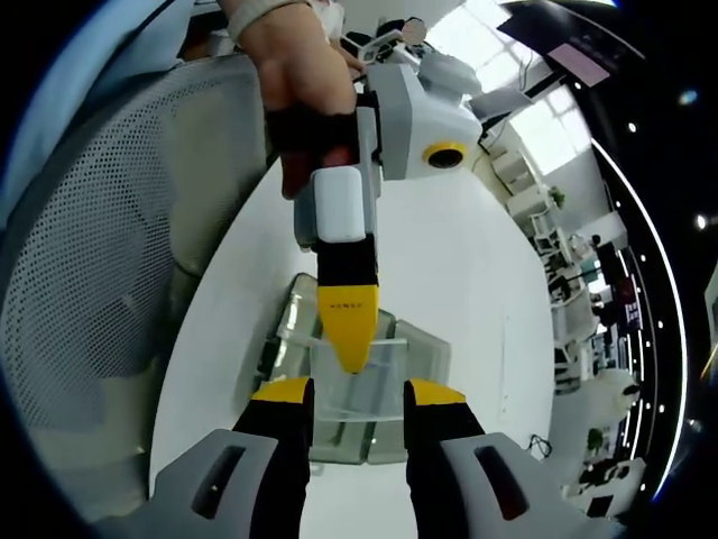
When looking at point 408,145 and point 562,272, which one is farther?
point 562,272

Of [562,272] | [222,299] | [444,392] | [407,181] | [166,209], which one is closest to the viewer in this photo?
[444,392]

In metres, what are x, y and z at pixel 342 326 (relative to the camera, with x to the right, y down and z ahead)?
(-0.008, 0.025, 0.112)

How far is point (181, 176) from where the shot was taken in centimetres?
15.4

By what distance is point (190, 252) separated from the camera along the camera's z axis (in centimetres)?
20.1

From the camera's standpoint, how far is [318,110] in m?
0.10

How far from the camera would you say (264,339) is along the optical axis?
8.26 inches

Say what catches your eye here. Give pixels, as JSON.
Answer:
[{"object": "divider", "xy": [359, 375]}]

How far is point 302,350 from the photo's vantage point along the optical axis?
226 millimetres

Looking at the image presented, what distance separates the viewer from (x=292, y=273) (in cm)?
24.8

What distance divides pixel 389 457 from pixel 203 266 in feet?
0.96

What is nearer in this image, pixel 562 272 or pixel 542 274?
pixel 542 274

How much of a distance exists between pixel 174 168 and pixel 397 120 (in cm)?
18.3

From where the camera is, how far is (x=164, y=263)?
0.561 ft

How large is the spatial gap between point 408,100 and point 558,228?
3.51 m

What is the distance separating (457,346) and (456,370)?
0.04 meters

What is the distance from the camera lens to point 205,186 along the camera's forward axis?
18.9 cm

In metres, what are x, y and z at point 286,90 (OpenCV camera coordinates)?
(-0.041, -0.104, 0.100)
